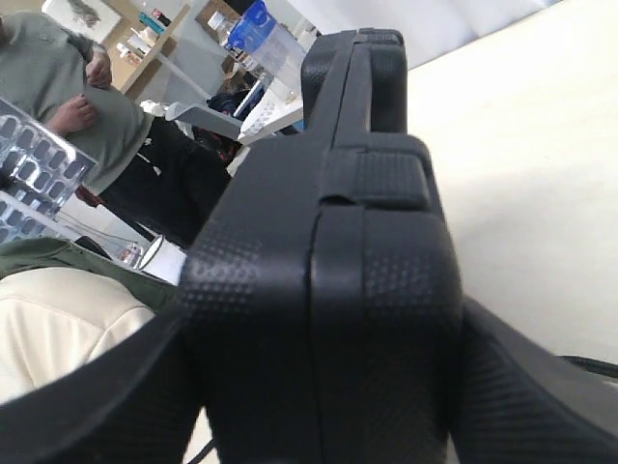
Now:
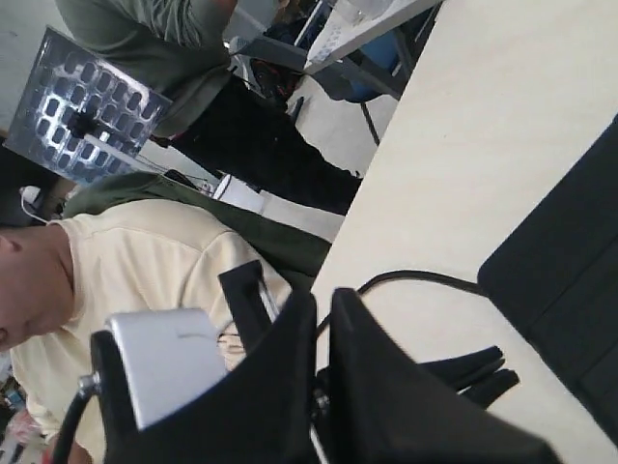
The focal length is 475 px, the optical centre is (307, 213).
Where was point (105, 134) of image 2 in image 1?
[21, 192]
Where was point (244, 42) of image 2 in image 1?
[182, 108]
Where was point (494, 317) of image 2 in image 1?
hidden
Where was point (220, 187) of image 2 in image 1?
[150, 250]
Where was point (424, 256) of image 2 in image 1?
hidden
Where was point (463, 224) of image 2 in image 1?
hidden
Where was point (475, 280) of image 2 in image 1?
hidden
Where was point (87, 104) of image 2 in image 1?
[4, 160]
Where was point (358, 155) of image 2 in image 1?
hidden
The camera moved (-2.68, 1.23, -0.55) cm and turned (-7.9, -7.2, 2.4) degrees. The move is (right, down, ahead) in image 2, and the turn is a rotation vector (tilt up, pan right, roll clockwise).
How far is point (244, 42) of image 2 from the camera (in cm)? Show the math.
In image 1: (182, 108)
Lens distortion: small
Corrected for the turn = (182, 108) rotated by (7.9, 7.2, -2.4) degrees = (235, 45)
Parallax in x = 235 - 244 = -9 px, too small to triangulate
Depth ≈ 142.4 cm
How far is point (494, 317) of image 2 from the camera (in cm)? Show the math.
In image 1: hidden, so can't triangulate
Depth ≈ 34.3 cm
